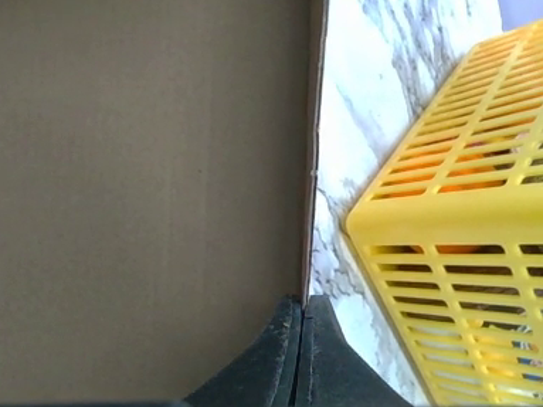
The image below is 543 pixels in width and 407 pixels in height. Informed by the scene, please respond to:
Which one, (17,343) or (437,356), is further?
(437,356)

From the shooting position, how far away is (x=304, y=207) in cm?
17.6

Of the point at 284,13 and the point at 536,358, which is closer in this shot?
the point at 284,13

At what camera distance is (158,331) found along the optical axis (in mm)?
183

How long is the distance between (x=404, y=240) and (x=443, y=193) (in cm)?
3.4

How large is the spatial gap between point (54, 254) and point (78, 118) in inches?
1.82

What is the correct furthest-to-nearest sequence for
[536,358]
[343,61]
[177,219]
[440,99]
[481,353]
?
[440,99]
[343,61]
[481,353]
[536,358]
[177,219]

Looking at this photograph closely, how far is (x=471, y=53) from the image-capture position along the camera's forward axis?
0.466 metres

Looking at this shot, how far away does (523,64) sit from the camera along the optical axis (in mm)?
381

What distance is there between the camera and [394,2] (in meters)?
0.412

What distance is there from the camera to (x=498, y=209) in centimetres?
25.9

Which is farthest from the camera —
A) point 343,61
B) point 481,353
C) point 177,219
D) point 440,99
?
point 440,99

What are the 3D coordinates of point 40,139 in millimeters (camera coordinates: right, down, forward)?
(-77, -21, 196)

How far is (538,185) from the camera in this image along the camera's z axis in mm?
250

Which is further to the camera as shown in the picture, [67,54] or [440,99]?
[440,99]

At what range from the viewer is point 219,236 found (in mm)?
185

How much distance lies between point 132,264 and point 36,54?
79 millimetres

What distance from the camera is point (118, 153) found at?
0.193 metres

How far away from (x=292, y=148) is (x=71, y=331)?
9.4cm

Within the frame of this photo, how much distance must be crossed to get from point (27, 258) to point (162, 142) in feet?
0.193

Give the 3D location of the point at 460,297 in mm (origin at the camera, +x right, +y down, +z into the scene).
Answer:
(109, 54, 310)

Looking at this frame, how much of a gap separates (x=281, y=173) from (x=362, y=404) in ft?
0.383

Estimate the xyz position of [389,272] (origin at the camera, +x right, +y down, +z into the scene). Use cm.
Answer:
(7.3, 4.3, 34.0)
